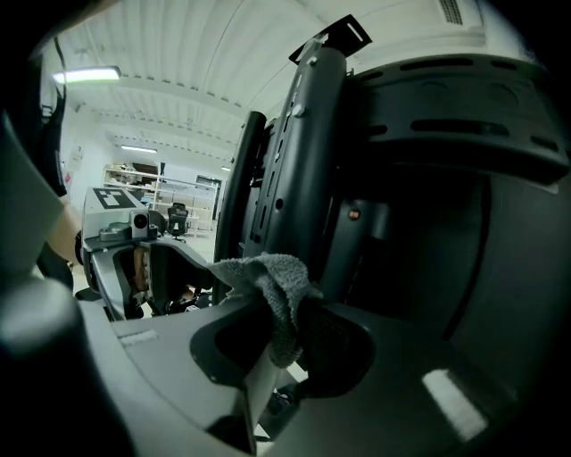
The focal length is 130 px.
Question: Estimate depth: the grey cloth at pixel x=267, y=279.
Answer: 0.3 ft.

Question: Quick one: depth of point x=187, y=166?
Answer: 12.4 ft.

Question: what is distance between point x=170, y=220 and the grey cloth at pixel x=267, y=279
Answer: 12.5 ft.

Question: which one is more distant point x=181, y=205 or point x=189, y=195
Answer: Point x=189, y=195.

